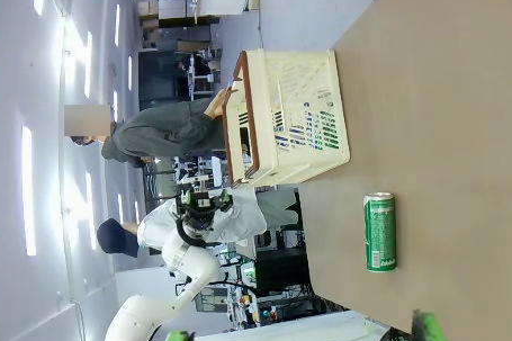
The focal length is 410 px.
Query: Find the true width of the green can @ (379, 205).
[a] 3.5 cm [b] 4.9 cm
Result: b
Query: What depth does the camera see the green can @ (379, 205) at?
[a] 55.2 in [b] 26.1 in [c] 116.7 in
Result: b
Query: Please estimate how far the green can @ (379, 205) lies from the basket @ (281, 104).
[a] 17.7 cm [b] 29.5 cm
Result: b
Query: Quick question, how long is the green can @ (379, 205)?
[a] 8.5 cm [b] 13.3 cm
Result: b
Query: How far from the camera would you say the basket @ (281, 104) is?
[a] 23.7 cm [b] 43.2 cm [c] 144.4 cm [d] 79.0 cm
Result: d
